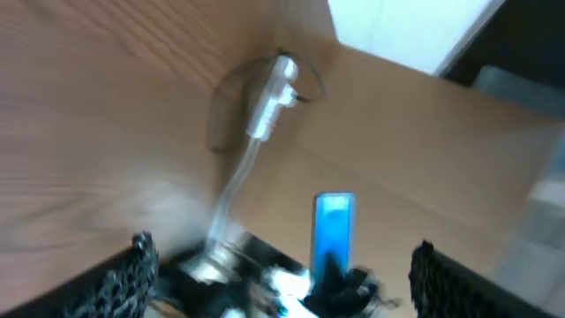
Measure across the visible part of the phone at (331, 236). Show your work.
Actual size: about 6.3 cm
Endpoints: (312, 235), (352, 238)
Apparent size = sqrt((352 - 312)^2 + (238 - 235)^2) = 40 px
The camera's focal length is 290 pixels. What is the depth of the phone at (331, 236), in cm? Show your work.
Distance = focal length * actual size / apparent size = 290 * 6.3 / 40 = 45.7 cm
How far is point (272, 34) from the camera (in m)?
0.613
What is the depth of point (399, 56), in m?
0.944
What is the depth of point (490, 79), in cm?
91.4
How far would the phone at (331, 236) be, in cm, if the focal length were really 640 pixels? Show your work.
Distance = focal length * actual size / apparent size = 640 * 6.3 / 40 = 100.8 cm
